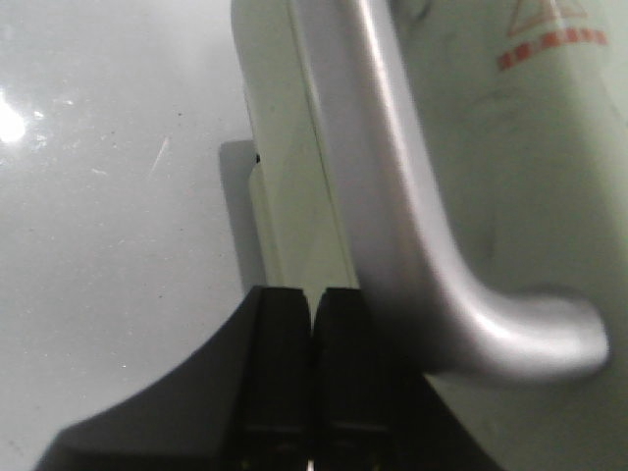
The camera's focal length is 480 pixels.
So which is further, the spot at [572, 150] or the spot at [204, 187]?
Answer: spot at [204, 187]
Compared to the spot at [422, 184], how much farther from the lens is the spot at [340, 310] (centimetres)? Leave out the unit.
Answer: 2.1
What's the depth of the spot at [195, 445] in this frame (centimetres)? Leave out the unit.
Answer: 6.2
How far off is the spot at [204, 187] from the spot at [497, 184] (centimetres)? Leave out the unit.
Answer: 24.1
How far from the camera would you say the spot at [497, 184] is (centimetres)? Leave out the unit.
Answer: 10.8
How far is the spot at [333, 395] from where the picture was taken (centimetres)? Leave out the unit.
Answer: 7.7
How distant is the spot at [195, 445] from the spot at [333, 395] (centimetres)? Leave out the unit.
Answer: 2.4
